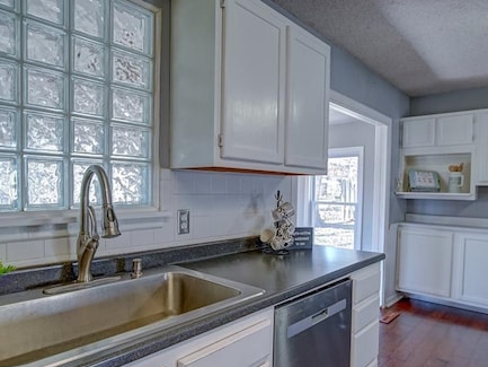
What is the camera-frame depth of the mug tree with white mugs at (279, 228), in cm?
204.1
